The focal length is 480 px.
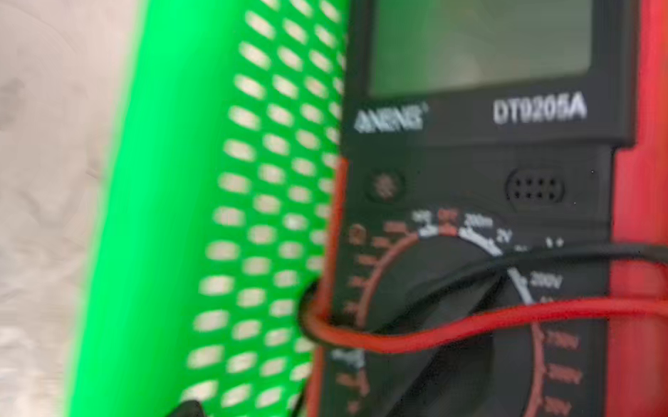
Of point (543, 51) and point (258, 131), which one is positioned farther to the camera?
point (258, 131)

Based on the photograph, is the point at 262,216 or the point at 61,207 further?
the point at 61,207

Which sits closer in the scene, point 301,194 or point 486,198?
point 486,198

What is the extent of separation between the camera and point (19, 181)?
26.8 cm

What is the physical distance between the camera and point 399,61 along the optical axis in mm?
118

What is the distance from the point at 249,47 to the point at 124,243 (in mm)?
49

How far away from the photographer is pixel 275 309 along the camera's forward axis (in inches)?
5.51

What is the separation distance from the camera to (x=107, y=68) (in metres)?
0.25

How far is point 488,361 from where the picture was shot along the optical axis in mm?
97

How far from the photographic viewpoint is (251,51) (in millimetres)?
122

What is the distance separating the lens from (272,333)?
14.1 centimetres

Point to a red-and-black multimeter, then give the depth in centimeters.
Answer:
(476, 178), 10.2 centimeters

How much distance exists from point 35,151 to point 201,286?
0.606ft

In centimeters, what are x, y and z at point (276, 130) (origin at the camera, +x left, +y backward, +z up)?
(1.4, -13.2, 2.0)

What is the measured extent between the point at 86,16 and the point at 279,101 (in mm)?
176

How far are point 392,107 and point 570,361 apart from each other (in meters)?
0.07

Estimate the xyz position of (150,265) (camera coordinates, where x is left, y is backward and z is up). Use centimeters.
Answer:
(3.6, -11.1, -1.0)

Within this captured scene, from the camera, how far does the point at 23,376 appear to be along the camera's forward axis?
0.26m
